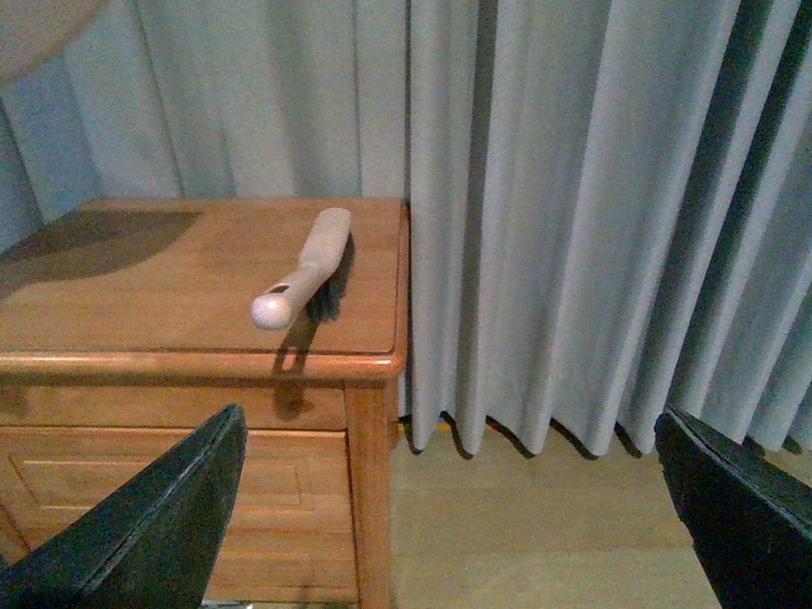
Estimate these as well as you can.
If the robot finishes with the brush handle at (274,310) and moves on to the wooden nightstand at (131,336), is its sideways motion in the image to the left or right?
left
At a constant speed, which of the wooden nightstand at (131,336) or the brush handle at (274,310) would the camera reach sooner if heading straight for it?
the brush handle
If the wooden nightstand at (131,336) were packed so it is in the same image column as the brush handle at (274,310), would that mean pushing it left?
no
Using a camera frame where z increases straight out from the lens, is the z value of the brush handle at (274,310) smaller than that of the wooden nightstand at (131,336)?
yes
